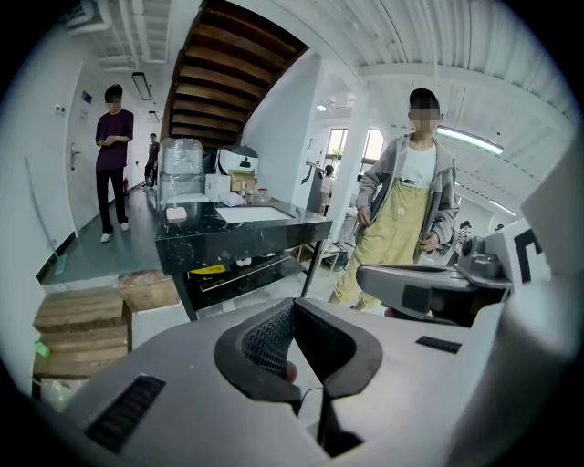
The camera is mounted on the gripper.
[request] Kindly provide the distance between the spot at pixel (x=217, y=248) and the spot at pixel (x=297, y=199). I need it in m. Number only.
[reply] 1.319
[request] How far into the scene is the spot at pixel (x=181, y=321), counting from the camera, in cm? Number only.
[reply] 84.2
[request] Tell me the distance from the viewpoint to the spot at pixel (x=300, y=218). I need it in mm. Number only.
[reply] 893
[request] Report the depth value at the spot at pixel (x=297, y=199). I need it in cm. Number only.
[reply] 168.4
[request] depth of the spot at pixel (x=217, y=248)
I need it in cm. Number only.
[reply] 50.6
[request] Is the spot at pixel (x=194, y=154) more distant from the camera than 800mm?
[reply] yes
